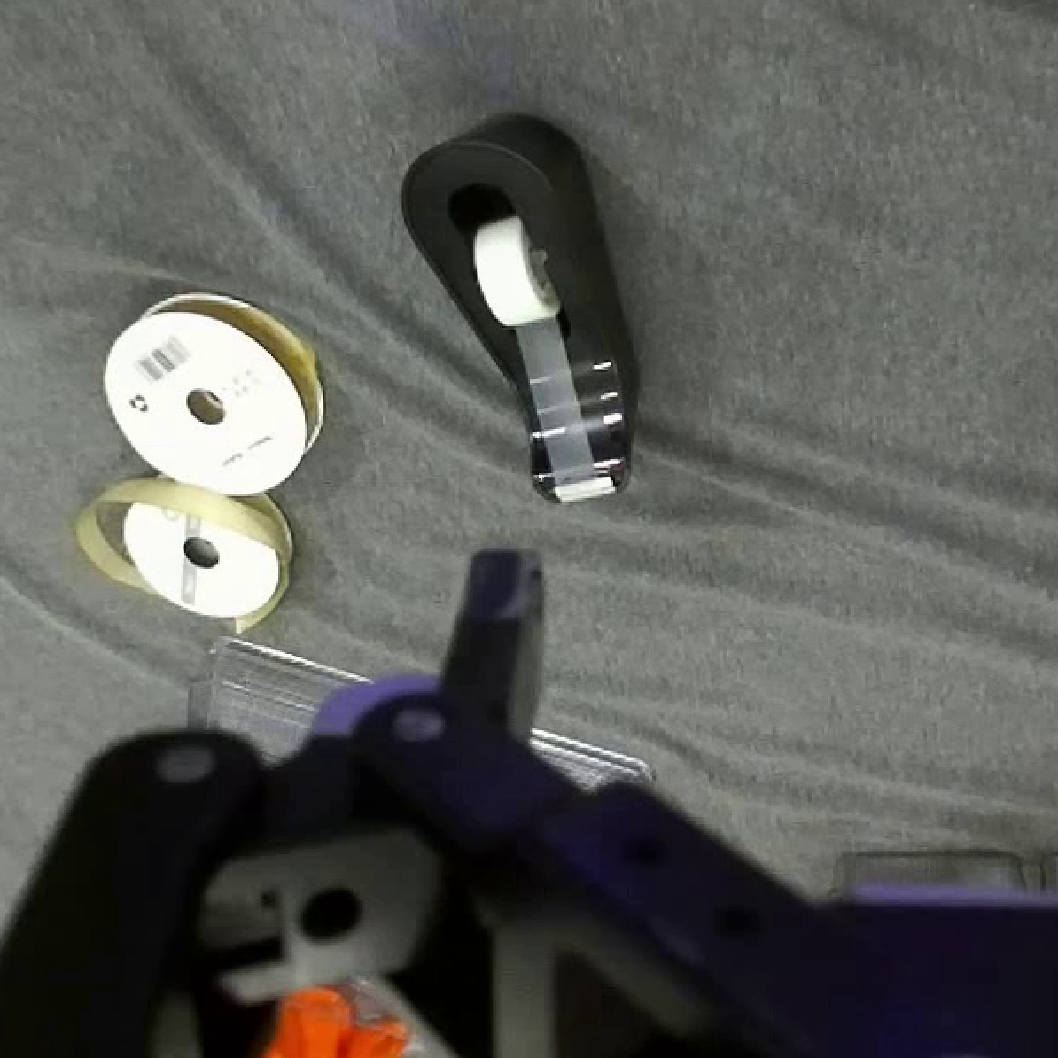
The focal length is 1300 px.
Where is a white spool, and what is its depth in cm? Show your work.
Position in the image: (511, 266)
Edges: (493, 221), (529, 323)
Size in pixels = sqrt((529 - 493)**2 + (323 - 221)**2) = 108 px
Physical size ~ 4.3 cm
Depth = focal length * physical size / size in pixels = 1300 * 4.3 / 108 = 51.8 cm
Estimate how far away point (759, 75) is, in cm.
50.8
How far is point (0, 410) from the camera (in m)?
0.662
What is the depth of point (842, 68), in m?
0.502
